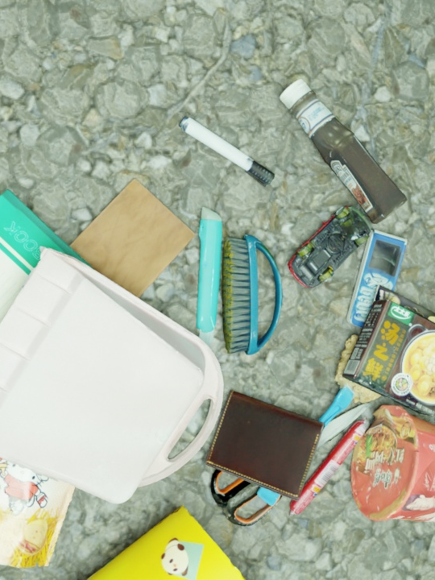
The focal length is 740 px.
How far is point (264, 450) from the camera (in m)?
0.869
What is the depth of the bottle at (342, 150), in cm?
89.1
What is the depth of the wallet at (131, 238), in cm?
86.9
